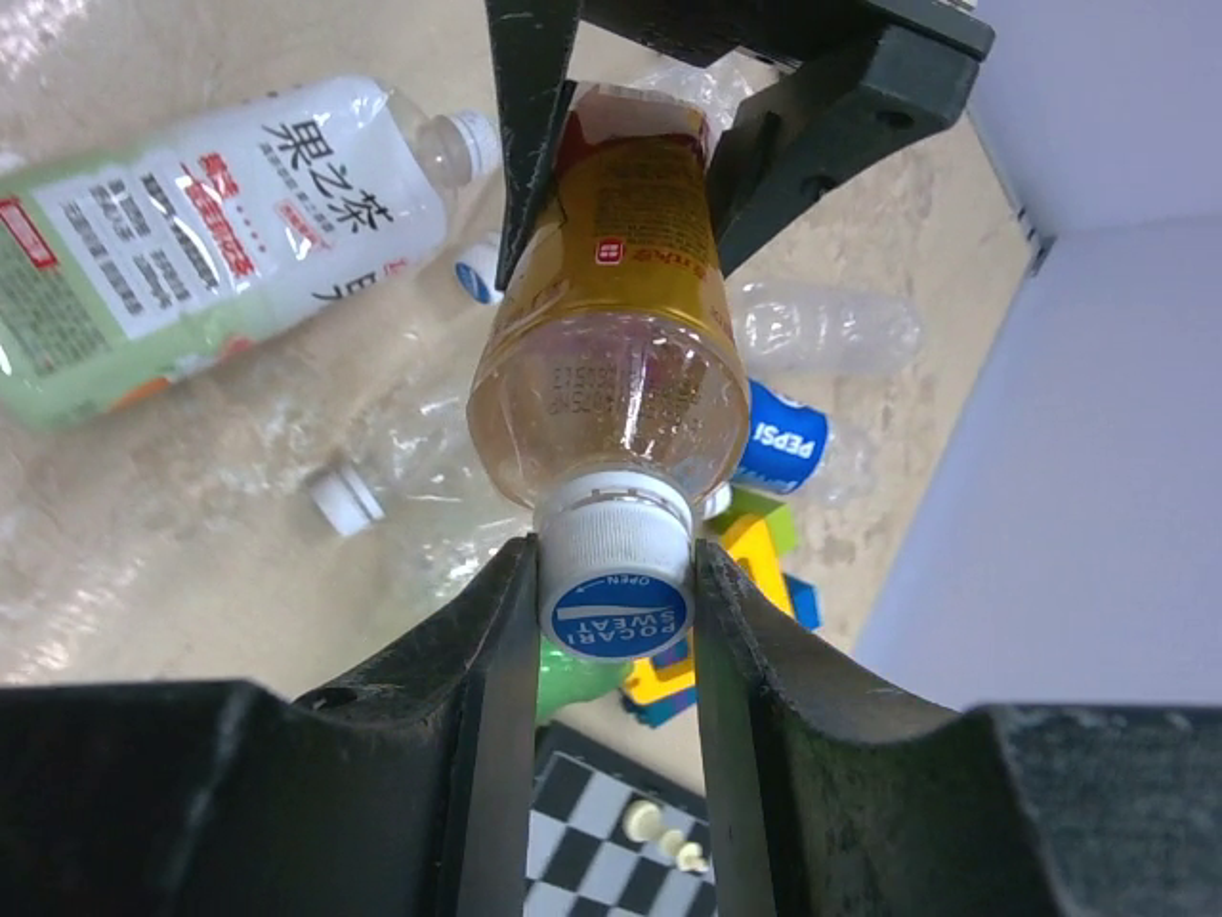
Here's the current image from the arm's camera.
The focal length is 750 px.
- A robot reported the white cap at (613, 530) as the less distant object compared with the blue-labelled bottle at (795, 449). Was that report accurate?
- Yes
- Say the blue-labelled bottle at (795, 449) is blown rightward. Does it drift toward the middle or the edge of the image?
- The edge
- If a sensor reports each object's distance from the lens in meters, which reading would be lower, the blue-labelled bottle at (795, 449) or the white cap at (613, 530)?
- The white cap
